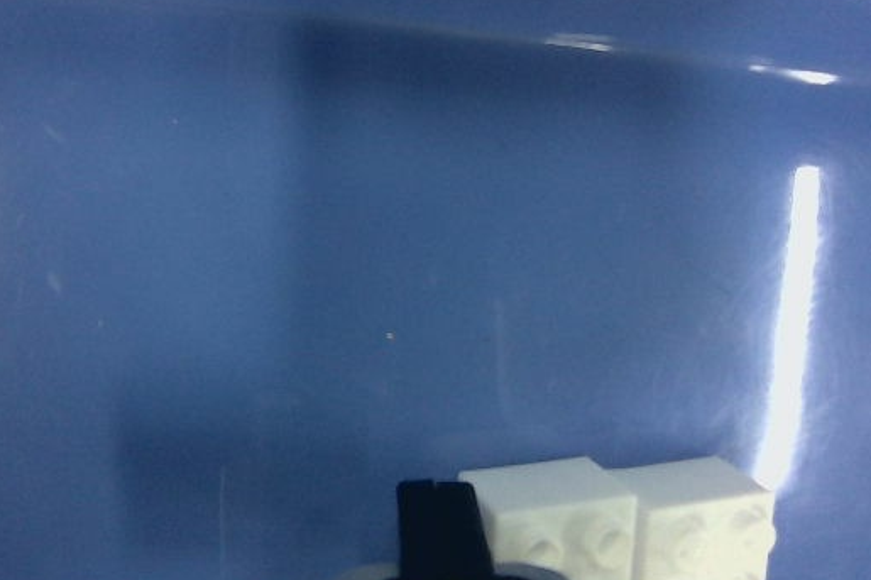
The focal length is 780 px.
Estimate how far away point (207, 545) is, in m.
0.16
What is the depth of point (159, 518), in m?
0.15
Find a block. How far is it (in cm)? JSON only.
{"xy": [562, 516], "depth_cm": 15.5}
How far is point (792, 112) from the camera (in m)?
0.18
